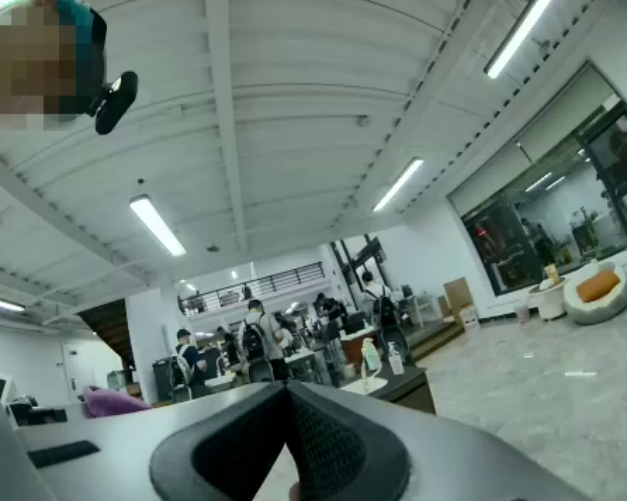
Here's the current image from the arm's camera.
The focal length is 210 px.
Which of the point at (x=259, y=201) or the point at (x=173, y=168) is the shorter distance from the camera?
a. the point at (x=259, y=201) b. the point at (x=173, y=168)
b
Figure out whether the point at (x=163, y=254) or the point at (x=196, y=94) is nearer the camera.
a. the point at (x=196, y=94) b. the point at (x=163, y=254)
a
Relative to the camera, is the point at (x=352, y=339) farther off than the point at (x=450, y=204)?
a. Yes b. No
b
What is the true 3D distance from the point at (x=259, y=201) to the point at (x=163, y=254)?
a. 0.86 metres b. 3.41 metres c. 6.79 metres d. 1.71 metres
d
